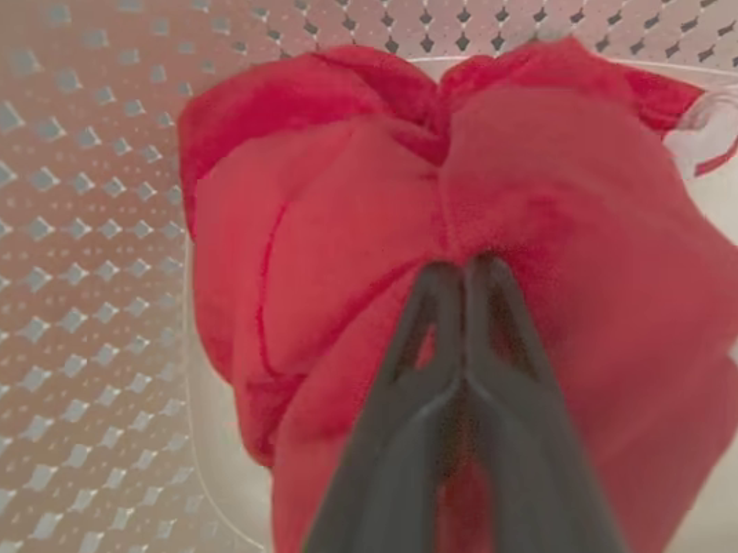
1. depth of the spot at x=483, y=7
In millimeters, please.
~199 mm
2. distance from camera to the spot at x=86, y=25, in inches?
~6.7 in
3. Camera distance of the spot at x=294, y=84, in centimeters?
~20.1 cm
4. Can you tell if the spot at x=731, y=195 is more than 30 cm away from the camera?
no
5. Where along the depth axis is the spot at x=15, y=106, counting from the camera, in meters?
~0.168 m
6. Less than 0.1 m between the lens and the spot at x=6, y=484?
no
